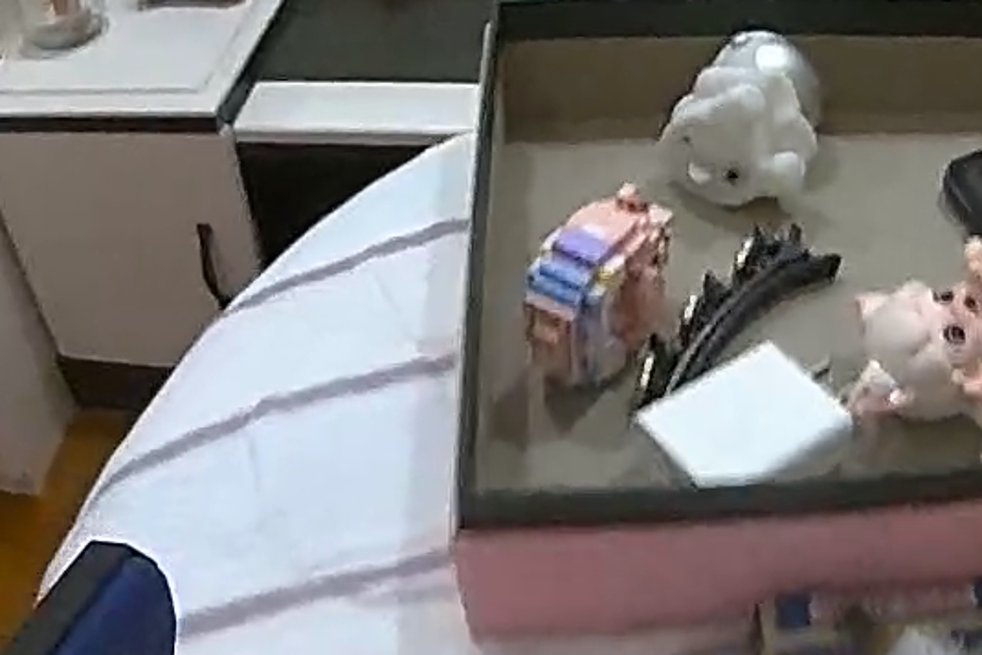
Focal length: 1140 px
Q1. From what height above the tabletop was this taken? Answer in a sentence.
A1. The camera is at 26.0 centimeters.

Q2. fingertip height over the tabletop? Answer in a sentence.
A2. I'd estimate 15.1 centimeters.

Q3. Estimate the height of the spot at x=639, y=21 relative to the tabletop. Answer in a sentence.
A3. It's 4.8 centimeters up.

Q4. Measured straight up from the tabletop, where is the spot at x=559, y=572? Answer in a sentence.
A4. Its height is 2.9 centimeters.

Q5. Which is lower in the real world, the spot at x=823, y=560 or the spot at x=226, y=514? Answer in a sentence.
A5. The spot at x=226, y=514 is lower.

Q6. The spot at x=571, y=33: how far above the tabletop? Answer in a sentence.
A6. It's 4.4 centimeters up.

